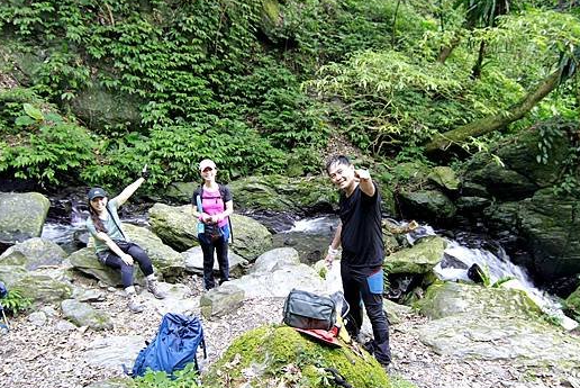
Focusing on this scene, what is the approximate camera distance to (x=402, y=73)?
343 inches

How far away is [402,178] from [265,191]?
145 inches

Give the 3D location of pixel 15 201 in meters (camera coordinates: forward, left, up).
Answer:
(8.02, 4.94, -0.14)

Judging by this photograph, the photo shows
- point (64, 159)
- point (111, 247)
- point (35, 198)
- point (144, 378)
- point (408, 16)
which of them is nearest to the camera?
point (144, 378)

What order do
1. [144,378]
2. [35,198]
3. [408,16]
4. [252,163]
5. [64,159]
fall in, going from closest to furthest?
[144,378] → [35,198] → [64,159] → [252,163] → [408,16]

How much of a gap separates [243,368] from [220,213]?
2.88 metres

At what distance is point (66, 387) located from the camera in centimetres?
359

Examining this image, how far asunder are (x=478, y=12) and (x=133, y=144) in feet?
33.4

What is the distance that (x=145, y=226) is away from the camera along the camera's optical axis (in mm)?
9119

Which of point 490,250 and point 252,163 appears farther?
point 252,163

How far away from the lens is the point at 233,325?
15.9ft

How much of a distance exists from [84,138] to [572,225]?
11168 millimetres

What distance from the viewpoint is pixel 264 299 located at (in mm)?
5446

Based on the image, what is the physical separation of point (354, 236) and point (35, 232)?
6481 mm

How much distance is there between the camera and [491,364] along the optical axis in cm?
439

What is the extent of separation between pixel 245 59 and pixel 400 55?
19.5 ft

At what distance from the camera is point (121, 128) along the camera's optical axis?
456 inches

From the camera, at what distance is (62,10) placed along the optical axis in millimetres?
11920

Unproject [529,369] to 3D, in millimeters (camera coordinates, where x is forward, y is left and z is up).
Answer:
(4296, -2353, -1718)

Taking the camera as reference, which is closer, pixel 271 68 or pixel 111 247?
pixel 111 247

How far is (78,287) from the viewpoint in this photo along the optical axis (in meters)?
5.51

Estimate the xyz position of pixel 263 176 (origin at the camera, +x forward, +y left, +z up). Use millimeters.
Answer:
(11620, 691, 473)
